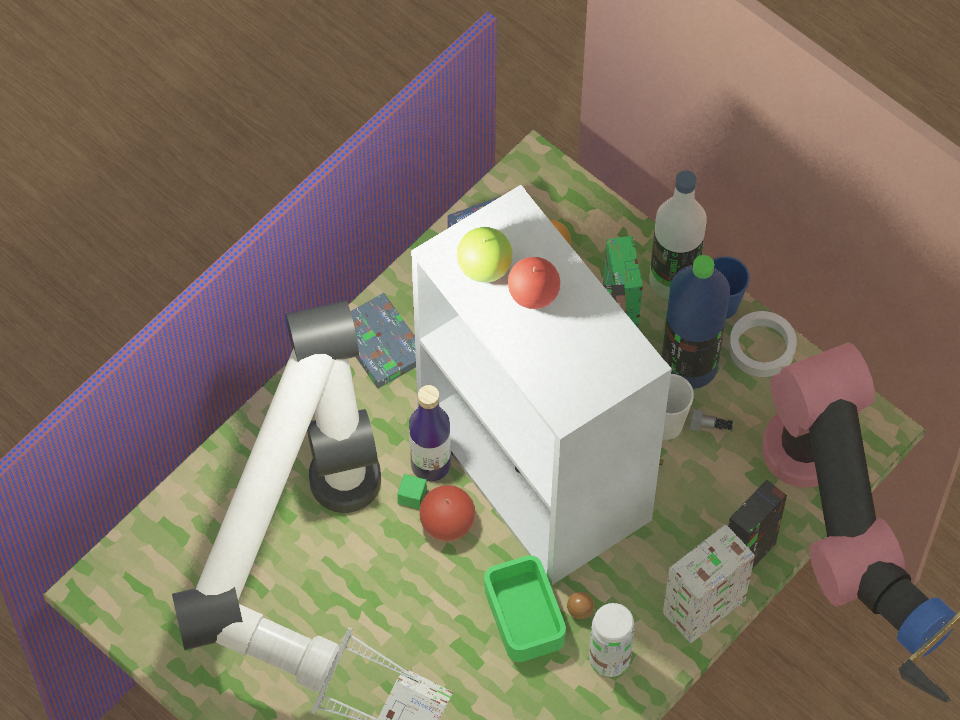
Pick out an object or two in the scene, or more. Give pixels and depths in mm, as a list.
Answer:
- bottle [429, 437]: 4249 mm

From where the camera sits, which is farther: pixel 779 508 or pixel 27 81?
pixel 27 81

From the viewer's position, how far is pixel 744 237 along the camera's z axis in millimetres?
4712

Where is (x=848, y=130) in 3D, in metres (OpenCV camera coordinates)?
(0.535, -0.333, 4.239)

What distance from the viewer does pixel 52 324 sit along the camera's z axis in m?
5.441

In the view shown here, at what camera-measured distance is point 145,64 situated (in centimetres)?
570.6

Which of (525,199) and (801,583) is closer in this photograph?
(525,199)

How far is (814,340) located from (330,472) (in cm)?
96.3

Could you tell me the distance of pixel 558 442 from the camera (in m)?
3.876

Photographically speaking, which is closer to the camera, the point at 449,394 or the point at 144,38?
the point at 449,394

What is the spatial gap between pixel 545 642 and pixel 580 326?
52.8cm

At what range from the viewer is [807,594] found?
5193mm

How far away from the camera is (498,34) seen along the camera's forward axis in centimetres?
574.0

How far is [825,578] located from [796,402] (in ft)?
0.839

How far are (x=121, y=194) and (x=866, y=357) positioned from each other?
5.250 feet

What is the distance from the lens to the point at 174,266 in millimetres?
5498

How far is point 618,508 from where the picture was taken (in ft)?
13.831

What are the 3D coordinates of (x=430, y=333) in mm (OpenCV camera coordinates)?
(-71, -38, 4206)
